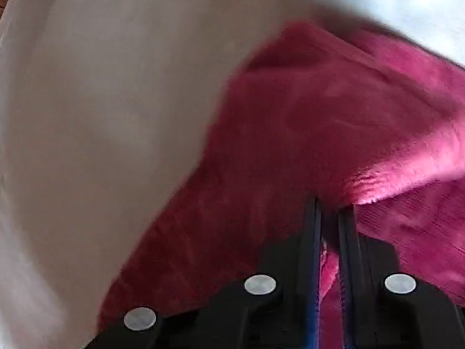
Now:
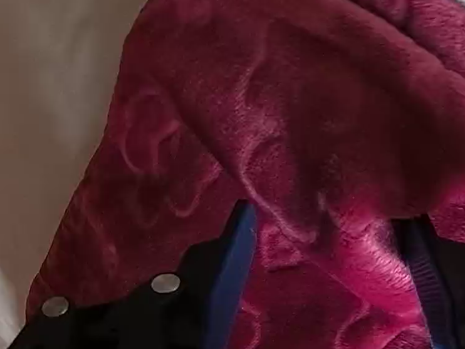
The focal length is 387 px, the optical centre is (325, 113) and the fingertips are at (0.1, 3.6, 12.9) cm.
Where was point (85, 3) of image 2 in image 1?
[168, 55]
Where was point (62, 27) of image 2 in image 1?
[147, 74]
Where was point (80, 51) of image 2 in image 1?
[167, 94]
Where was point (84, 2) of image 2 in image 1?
[167, 54]
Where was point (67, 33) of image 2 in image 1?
[152, 78]
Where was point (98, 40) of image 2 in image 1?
[182, 85]
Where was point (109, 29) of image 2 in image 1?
[193, 76]
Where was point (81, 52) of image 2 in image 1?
[168, 95]
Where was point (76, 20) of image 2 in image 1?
[160, 68]
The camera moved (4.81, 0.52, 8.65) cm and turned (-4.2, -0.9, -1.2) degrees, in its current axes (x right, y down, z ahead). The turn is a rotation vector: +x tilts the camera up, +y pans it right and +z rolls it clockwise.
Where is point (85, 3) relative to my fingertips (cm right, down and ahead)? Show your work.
Match in image 1: (168, 55)
Lens distortion: too large to triangulate
Depth: about 23.1 cm
Right of the camera: about -17.3 cm
Down from the camera: about -7.9 cm
From the fingertips = (right, down, depth) - fingertips = (-17.3, -7.9, 23.1) - (0.1, 3.6, 12.9) = (-17.4, -11.5, 10.2) cm
Would the fingertips close on that exact spot? no
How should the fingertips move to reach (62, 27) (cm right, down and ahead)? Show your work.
Match in image 1: (147, 74)
Lens distortion: too large to triangulate
Depth: about 24.3 cm
Right of the camera: about -20.3 cm
Down from the camera: about -6.6 cm
From the fingertips = (right, down, depth) - fingertips = (-20.3, -6.6, 24.3) - (0.1, 3.6, 12.9) = (-20.4, -10.2, 11.4) cm
Would the fingertips close on that exact spot? no
